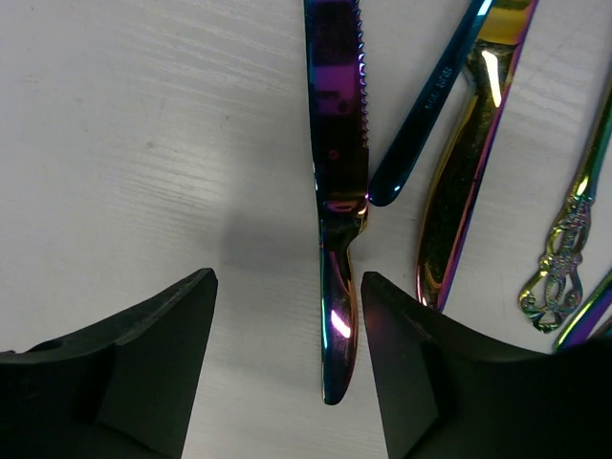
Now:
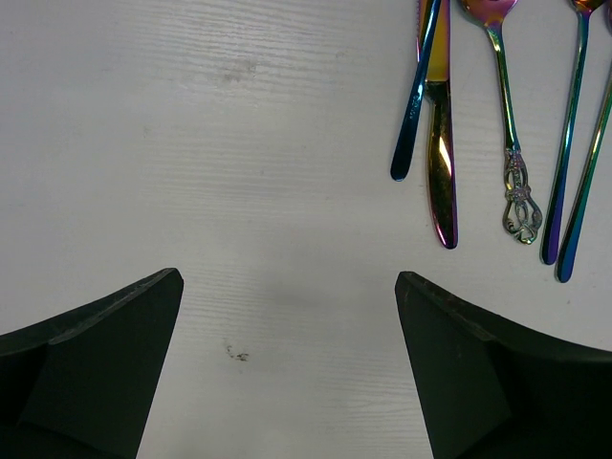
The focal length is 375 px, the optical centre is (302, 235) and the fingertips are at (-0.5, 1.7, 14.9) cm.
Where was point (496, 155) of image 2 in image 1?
[550, 201]
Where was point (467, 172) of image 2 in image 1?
[490, 220]
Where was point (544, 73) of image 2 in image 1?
out of view
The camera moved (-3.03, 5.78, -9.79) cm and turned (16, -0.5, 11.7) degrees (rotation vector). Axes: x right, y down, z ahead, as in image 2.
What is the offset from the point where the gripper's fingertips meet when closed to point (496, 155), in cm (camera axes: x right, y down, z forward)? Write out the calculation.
In image 1: (550, 201)
Lens distortion: small
Corrected for the turn = (550, 201) rotated by (-16, 0.5, -11.7) degrees = (552, 255)
Disparity in y = 255 - 155 = 100 px
Pixels from centre = 255 - 235 = 20 px
Depth = (focal length * move down - pixels from centre * move ahead) / disparity = (375 * 5.78 - 20 * (-9.79)) / 100 = (2167.5 - (-195.8)) / 100 = 2363.3 / 100 = 23.6 cm
Right of the camera = (x - centre x) * depth / focal length = (496 - 302) * 23.6 / 375 = 12.2 cm
Down from the camera = (y - centre y) * depth / focal length = (155 - 235) * 23.6 / 375 = -5.0 cm
Offset = (right, down, depth) - fingertips = (12.2, -5.0, 23.6) - (-0.5, 1.7, 14.9) = (12.7, -6.7, 8.7) cm
Between the fingers? no
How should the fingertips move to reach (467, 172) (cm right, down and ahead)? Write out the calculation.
In image 1: (490, 220)
Lens distortion: small
Corrected for the turn = (490, 220) rotated by (-16, 0.5, -11.7) degrees = (500, 286)
Disparity in y = 286 - 172 = 114 px
Pixels from centre = 286 - 235 = 51 px
Depth = (focal length * move down - pixels from centre * move ahead) / disparity = (375 * 5.78 - 51 * (-9.79)) / 114 = (2167.5 - (-499.29)) / 114 = 2666.79 / 114 = 23.4 cm
Right of the camera = (x - centre x) * depth / focal length = (467 - 302) * 23.4 / 375 = 10.3 cm
Down from the camera = (y - centre y) * depth / focal length = (172 - 235) * 23.4 / 375 = -3.9 cm
Offset = (right, down, depth) - fingertips = (10.3, -3.9, 23.4) - (-0.5, 1.7, 14.9) = (10.8, -5.6, 8.5) cm
Between the fingers? no
